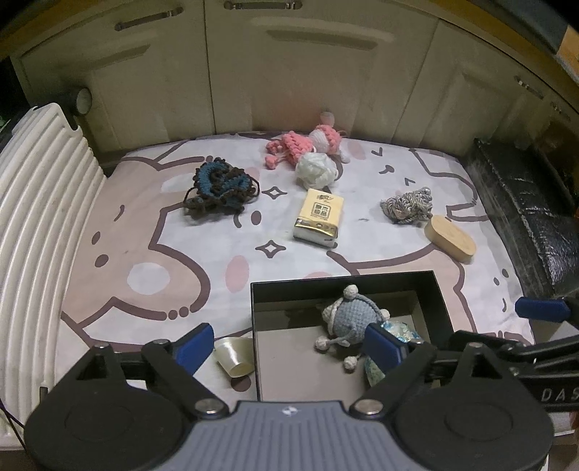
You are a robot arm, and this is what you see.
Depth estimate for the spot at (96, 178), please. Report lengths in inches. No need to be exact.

Looks like 15 in.

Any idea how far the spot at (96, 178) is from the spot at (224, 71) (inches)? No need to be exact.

Looks like 11 in.

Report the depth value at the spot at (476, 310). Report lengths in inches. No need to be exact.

Its depth is about 13 in.

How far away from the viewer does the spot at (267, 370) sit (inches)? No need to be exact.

Maybe 10 in.

